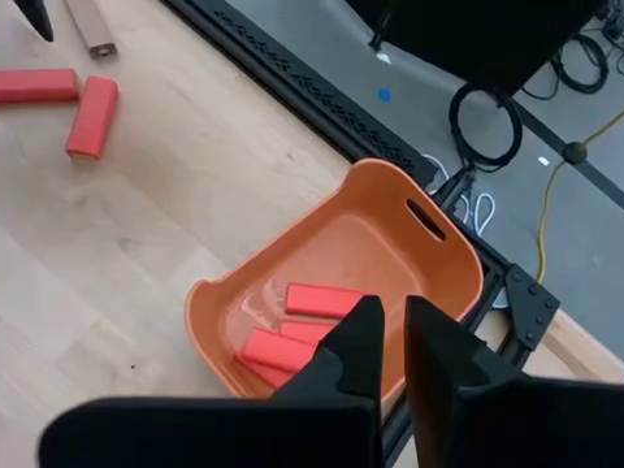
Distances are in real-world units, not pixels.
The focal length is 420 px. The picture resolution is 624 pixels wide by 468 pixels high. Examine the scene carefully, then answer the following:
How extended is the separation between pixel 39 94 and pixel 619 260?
1782mm

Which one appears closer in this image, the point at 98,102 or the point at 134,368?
the point at 134,368

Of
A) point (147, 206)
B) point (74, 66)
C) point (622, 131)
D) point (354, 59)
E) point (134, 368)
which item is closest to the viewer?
point (134, 368)

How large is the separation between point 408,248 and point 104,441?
363 millimetres

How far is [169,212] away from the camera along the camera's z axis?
14.91 inches

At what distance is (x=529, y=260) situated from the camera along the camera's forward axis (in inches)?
55.48

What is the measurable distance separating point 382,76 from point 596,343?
1.327 m

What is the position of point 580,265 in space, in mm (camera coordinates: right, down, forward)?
(970, 115, 1444)

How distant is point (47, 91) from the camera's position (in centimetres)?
38.3

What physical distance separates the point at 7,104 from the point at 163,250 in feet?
0.620

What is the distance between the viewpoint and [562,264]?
142.9 centimetres

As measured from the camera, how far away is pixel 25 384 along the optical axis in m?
0.321

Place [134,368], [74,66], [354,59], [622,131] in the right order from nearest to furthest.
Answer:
[134,368]
[74,66]
[354,59]
[622,131]

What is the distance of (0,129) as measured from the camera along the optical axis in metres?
0.377

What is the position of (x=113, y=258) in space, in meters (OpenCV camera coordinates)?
(-0.163, 0.020, 0.359)

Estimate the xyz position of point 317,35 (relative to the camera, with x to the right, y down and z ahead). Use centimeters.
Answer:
(2.4, -72.7, 154.4)

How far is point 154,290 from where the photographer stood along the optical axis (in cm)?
35.7

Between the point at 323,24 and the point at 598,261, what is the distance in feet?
4.416

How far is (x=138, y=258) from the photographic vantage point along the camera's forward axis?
0.363 m

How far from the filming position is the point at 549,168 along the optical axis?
5.094 ft

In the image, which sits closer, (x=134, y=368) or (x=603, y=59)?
(x=134, y=368)

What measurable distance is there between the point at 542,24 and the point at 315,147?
1.192m

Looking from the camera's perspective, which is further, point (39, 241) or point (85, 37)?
point (85, 37)
